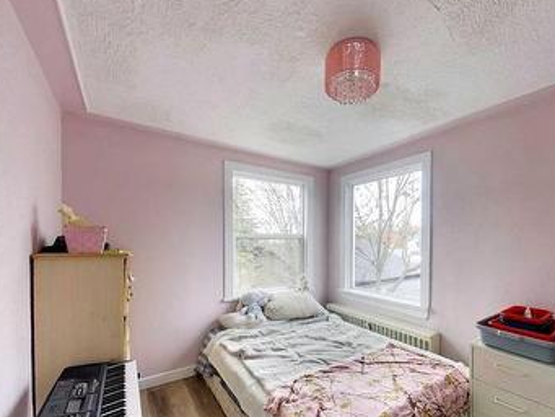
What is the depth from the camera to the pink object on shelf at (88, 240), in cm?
135.4
